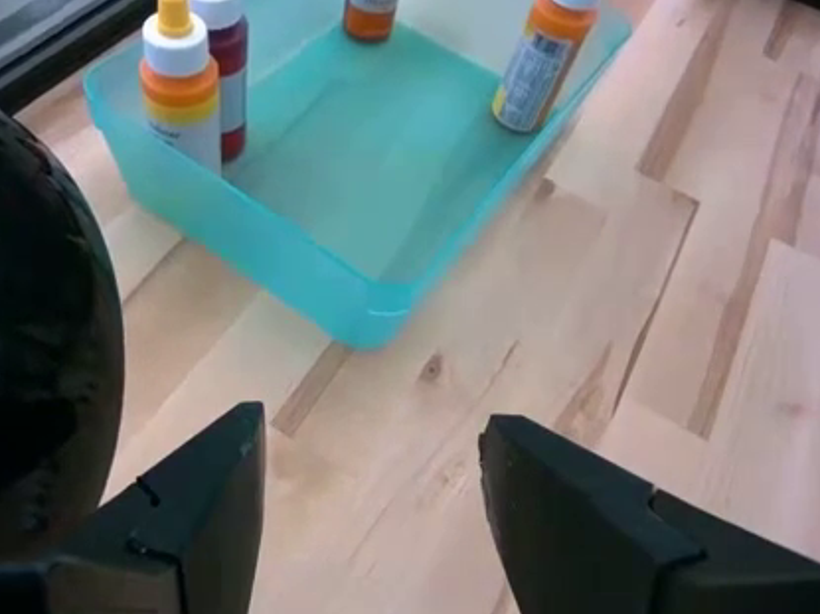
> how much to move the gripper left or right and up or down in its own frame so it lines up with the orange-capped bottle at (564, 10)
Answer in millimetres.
right: 115 mm / up: 95 mm
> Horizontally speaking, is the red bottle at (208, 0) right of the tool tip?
no
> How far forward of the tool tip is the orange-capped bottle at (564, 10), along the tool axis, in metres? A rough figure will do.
0.27 m
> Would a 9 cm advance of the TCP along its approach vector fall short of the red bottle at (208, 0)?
yes
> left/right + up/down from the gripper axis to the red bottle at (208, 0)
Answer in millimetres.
left: 61 mm / up: 93 mm
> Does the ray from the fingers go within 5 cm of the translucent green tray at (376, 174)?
yes
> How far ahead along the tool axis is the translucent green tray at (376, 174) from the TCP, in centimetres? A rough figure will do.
28 cm
